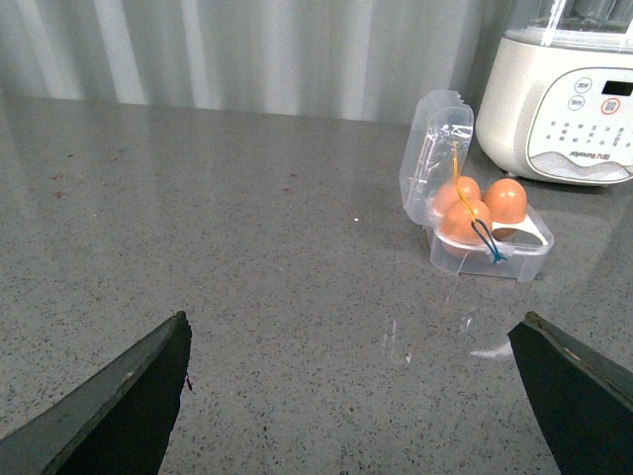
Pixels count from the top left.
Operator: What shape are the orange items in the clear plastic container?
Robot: They are rounded, like eggs or small balls.
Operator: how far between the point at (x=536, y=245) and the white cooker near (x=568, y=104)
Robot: 230 mm
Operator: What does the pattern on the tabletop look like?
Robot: Fine dark and light speckles
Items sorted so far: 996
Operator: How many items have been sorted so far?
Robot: 996 items
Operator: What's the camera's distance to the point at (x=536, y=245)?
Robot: 326 mm
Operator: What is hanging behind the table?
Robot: A pale, light-coloured curtain with vertical folds hangs behind it.
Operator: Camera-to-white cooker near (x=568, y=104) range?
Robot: 450 mm
